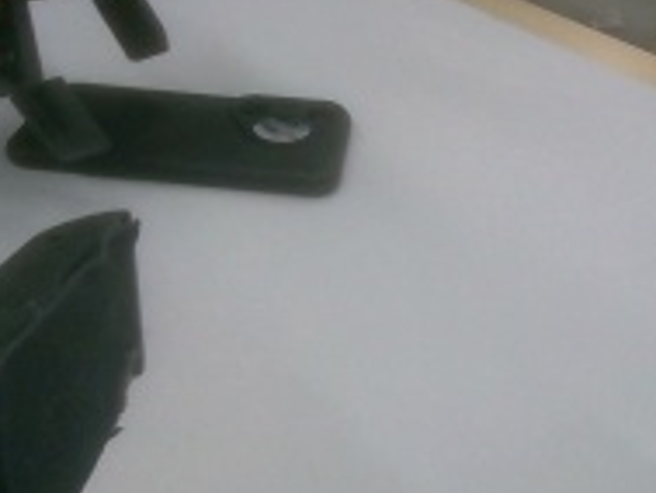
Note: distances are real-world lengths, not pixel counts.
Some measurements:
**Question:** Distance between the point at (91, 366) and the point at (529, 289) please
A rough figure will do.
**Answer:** approx. 256 millimeters

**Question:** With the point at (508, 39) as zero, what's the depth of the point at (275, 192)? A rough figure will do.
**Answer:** approx. -159 millimeters

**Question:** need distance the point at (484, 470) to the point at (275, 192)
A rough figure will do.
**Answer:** approx. 172 millimeters

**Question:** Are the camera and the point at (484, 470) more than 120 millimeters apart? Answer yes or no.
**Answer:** yes

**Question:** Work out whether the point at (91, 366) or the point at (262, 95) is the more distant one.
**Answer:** the point at (262, 95)

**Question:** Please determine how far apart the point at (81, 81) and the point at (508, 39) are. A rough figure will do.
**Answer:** approx. 288 millimeters

